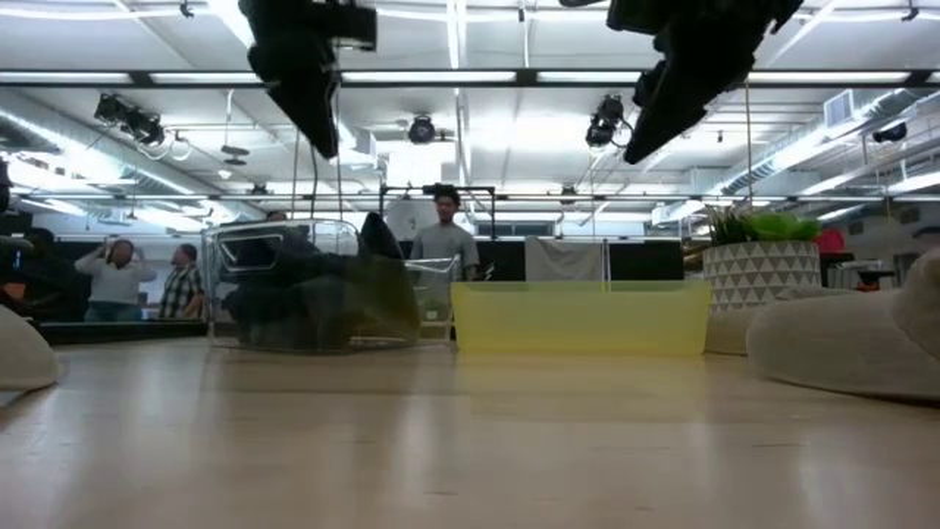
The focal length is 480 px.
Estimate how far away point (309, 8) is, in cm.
41.4
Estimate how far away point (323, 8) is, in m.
0.420
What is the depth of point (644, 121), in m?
0.325
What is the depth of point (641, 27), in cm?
37.7
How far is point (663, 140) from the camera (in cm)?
36.8
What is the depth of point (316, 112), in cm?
42.7
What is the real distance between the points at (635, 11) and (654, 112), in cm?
9.6
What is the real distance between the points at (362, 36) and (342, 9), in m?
0.026
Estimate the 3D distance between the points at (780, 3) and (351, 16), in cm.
32.8
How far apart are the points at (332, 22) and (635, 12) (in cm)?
25.3
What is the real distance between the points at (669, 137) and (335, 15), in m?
0.302
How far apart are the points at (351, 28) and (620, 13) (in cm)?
22.9
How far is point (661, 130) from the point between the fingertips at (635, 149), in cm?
2.8
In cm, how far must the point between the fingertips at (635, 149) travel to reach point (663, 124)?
3.0
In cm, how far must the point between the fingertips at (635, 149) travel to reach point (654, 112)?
3.2
